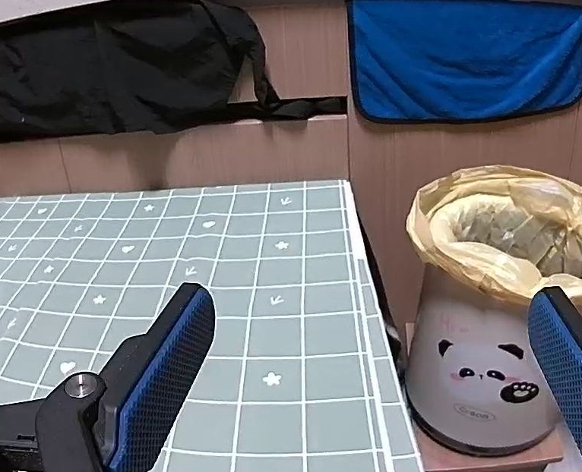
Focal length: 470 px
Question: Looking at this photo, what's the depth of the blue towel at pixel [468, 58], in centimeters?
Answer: The z-distance from the camera to the blue towel at pixel [468, 58] is 56.5 centimeters.

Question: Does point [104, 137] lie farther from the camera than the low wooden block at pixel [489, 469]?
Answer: Yes.

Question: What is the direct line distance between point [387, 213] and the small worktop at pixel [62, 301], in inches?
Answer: A string stretched from point [387, 213] to the small worktop at pixel [62, 301] would measure 18.6 inches.

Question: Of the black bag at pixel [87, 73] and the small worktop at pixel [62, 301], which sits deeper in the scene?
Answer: Checking the black bag at pixel [87, 73] against the small worktop at pixel [62, 301], the farther from the camera turns out to be the black bag.

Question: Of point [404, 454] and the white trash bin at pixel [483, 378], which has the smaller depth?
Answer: Of point [404, 454] and the white trash bin at pixel [483, 378], the camera is closer to point [404, 454].

